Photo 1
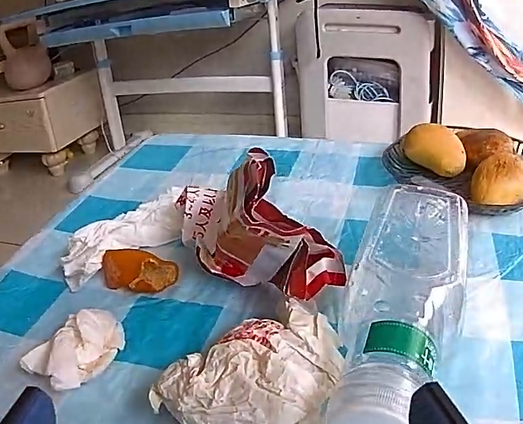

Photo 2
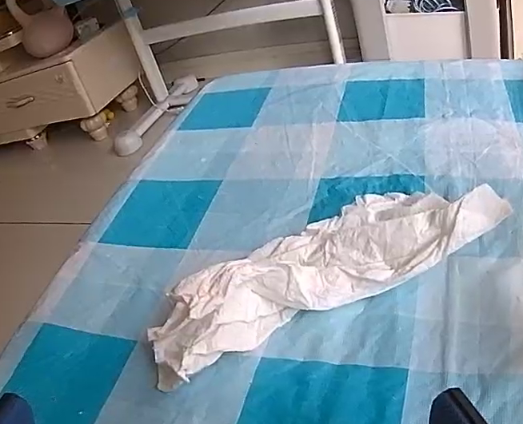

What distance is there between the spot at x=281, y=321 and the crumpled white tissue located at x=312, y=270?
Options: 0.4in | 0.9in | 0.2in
0.9in

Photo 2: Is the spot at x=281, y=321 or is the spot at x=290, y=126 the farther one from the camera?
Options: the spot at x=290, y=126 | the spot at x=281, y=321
the spot at x=290, y=126

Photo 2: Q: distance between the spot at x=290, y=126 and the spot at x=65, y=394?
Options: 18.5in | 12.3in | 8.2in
8.2in

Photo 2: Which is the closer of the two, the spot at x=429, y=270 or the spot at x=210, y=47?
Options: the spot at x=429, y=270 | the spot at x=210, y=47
the spot at x=429, y=270

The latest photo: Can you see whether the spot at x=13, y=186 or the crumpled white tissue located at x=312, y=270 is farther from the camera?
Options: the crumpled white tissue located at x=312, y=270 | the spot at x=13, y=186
the spot at x=13, y=186

